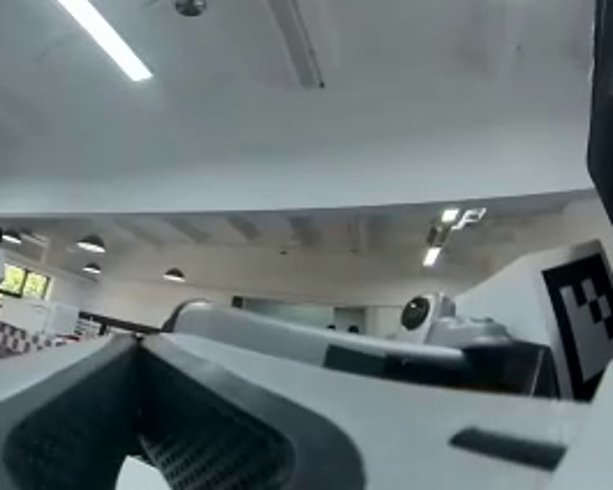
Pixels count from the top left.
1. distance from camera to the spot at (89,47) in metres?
The spot at (89,47) sits about 2.70 meters away.
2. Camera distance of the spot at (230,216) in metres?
3.30 meters.
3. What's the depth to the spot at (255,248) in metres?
About 6.15 meters.
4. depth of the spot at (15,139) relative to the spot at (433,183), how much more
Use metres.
I'd say 1.08 meters.
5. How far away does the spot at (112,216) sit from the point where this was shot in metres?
Close to 3.45 meters.
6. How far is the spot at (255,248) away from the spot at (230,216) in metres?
Around 2.87 meters, point to point.
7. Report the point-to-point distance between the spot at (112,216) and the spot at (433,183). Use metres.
roughly 3.16 meters
